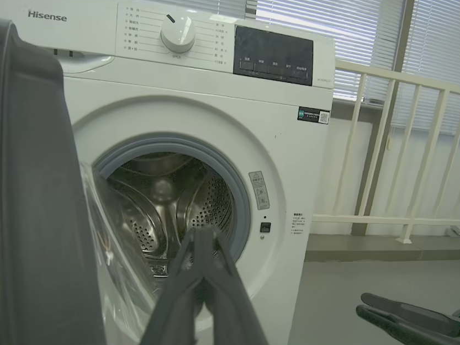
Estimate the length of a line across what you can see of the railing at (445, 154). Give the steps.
Physical size ≈ 74.9 cm
Opposite edges: (431, 225), (459, 86)
Size in pixels = √((459 - 431)² + (225 - 86)²) = 142 px
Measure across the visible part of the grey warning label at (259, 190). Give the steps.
Physical size ≈ 7.7 cm
Opposite edges: (255, 171), (264, 209)
Size in pixels = √((264 - 255)² + (209 - 171)²) = 39 px
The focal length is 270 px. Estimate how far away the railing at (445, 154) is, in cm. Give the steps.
Depth = focal length · physical size / size in pixels = 270 · 74.9 / 142 = 142.4 cm
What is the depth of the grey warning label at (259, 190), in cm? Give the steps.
Depth = focal length · physical size / size in pixels = 270 · 7.7 / 39 = 53.3 cm
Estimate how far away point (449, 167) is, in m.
1.439
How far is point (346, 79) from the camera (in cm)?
127.2
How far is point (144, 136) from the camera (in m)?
0.454
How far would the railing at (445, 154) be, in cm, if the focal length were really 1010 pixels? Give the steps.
Depth = focal length · physical size / size in pixels = 1010 · 74.9 / 142 = 532.7 cm
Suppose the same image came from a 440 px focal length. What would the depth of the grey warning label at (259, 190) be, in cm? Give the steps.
Depth = focal length · physical size / size in pixels = 440 · 7.7 / 39 = 86.9 cm
